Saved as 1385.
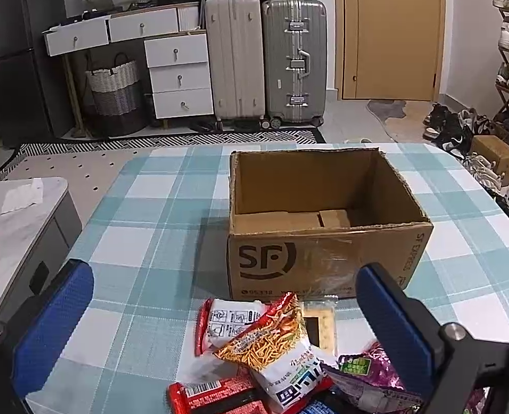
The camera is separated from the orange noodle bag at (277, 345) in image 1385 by 0.23 m.
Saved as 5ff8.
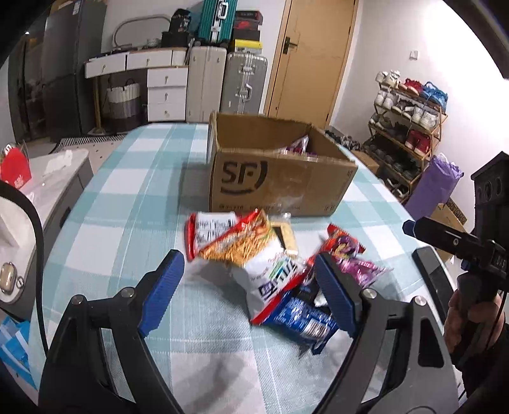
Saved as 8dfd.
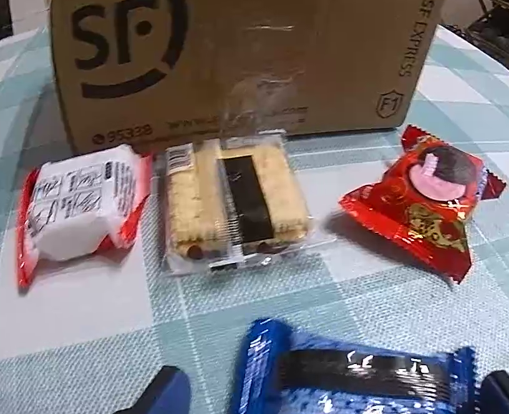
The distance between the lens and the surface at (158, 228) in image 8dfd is 0.17 m.
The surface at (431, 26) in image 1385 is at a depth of 1.88 m.
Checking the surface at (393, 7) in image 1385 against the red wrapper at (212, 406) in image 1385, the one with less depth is the red wrapper at (212, 406) in image 1385.
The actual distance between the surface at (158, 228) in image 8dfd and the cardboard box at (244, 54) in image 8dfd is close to 0.09 m.
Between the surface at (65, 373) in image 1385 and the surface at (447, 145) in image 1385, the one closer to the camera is the surface at (65, 373) in image 1385.
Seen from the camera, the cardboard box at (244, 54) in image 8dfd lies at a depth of 0.18 m.
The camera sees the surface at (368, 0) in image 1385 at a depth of 1.79 m.
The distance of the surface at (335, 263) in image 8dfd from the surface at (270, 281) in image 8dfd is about 0.03 m.
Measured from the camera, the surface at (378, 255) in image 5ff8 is 0.26 m away.
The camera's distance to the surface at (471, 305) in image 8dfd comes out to 0.14 m.
